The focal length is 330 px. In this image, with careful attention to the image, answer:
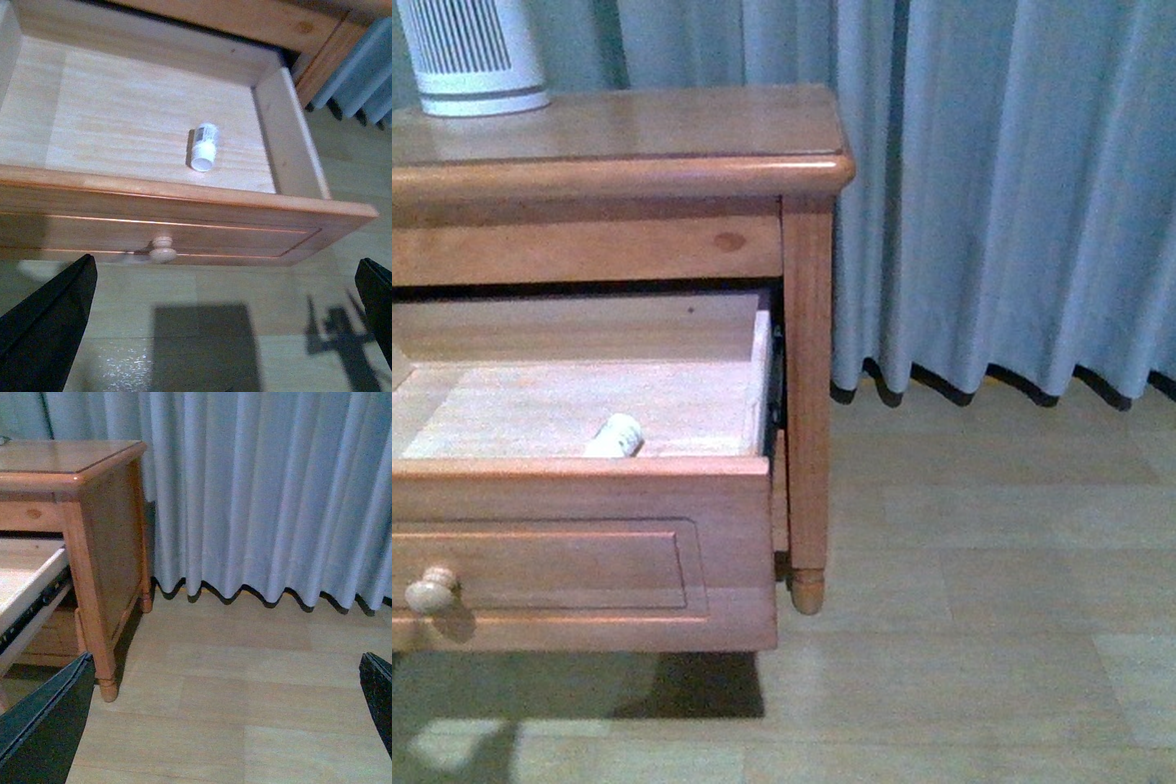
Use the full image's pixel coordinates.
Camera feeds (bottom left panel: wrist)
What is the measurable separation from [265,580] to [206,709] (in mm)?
484

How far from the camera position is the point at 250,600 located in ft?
3.69

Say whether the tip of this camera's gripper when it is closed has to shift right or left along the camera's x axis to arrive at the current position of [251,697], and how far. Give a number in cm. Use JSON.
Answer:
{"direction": "right", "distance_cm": 12.3}

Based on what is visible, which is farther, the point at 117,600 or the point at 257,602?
the point at 257,602

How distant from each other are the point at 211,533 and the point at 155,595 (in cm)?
31.9

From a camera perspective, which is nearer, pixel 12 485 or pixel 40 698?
pixel 40 698

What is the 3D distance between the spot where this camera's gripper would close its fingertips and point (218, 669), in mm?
766

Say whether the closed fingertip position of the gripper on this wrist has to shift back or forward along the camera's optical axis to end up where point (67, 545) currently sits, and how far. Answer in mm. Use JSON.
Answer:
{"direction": "forward", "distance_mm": 438}

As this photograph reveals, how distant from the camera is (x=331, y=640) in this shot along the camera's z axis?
36.88 inches

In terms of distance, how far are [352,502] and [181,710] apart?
0.72 metres

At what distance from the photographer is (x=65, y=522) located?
51.9 cm

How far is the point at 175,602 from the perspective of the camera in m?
1.12

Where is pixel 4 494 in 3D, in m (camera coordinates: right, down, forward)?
(-0.296, -0.145, 0.503)

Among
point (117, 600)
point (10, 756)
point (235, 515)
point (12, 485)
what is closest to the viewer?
point (10, 756)

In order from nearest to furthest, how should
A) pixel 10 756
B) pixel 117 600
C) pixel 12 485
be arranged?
1. pixel 10 756
2. pixel 12 485
3. pixel 117 600

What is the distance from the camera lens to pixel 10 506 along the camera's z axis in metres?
0.51

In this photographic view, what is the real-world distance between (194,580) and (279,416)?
20.66 inches

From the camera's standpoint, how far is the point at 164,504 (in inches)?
36.87

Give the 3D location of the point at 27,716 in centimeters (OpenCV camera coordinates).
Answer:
(-3.7, 2.8, 7.2)

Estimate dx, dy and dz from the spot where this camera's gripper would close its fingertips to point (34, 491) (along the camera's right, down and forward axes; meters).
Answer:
(-0.252, -0.170, 0.392)

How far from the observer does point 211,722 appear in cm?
70.4

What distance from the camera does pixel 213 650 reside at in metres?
0.90

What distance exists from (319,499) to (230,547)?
0.928 ft

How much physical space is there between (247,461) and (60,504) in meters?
0.53

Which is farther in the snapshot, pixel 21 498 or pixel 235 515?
pixel 235 515

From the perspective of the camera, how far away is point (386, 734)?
87 mm

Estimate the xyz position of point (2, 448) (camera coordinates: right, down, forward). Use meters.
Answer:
(-0.432, -0.312, 0.724)
